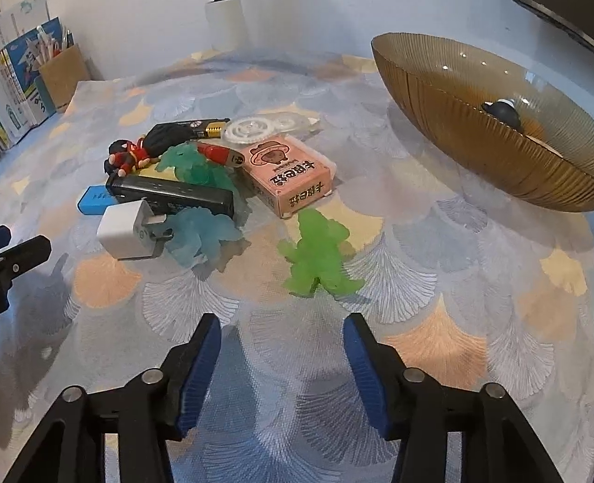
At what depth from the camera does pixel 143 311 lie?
133 millimetres

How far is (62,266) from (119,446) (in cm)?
16.8

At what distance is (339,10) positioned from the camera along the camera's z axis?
291 mm

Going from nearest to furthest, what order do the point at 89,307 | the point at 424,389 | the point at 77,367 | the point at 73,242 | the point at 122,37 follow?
1. the point at 424,389
2. the point at 77,367
3. the point at 89,307
4. the point at 73,242
5. the point at 122,37

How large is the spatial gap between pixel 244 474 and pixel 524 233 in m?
0.216

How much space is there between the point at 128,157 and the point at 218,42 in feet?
0.701

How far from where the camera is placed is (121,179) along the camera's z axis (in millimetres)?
147

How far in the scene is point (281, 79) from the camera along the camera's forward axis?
0.913 feet

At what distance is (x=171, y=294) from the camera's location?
139 millimetres

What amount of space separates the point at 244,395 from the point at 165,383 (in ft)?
0.154

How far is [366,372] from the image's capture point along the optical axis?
0.085 metres

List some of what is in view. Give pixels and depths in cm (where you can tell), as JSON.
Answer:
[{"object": "pale blue toy", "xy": [202, 238], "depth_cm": 14.0}, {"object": "brown ribbed bowl", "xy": [504, 150], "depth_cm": 11.8}, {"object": "white charger cube", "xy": [127, 230], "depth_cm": 13.5}, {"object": "black box", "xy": [172, 195], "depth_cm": 14.7}, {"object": "pink card box", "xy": [287, 175], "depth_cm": 16.5}, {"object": "clear tape dispenser", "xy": [263, 127]}]

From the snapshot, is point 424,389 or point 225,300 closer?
point 424,389

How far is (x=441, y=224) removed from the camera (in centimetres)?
16.0

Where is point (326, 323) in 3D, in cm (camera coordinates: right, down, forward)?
(1.4, 3.7, 12.7)

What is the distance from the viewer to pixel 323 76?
11.34 inches

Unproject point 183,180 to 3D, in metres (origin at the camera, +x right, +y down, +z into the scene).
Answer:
(-0.066, -0.036, 0.155)

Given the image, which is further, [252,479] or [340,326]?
[340,326]
